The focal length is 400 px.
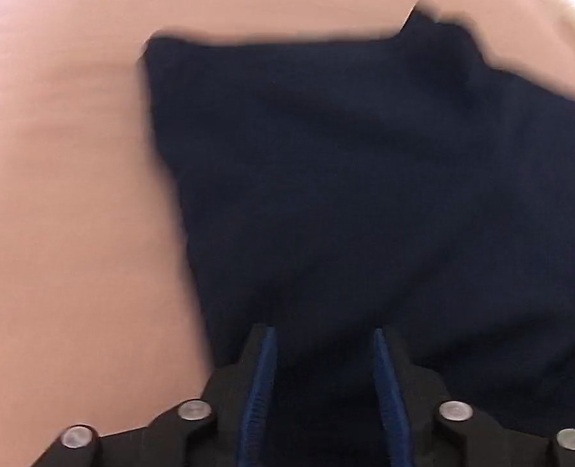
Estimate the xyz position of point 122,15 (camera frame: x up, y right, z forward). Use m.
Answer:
(0.150, -0.118, 0.233)

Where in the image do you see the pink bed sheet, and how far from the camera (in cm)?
(5,242), 14.5 cm

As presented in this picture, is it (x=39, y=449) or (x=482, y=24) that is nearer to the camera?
(x=39, y=449)

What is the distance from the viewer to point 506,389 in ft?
0.46

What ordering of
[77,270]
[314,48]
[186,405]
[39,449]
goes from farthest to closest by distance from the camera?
[314,48] > [77,270] > [39,449] > [186,405]

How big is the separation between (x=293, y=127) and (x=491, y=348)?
13.9cm

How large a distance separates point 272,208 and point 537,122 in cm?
20.4

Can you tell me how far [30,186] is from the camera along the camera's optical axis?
6.32 inches

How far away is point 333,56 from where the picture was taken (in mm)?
230

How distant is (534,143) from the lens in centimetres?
22.2

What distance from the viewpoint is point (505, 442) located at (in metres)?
0.06

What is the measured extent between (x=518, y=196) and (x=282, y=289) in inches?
5.58

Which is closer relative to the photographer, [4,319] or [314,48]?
[4,319]

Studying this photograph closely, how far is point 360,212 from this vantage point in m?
0.18

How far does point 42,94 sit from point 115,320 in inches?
5.56

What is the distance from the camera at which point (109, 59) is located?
0.21m

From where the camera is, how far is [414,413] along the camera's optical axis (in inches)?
2.96

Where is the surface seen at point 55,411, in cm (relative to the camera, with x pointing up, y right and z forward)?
(-6.5, -8.7, 12.0)
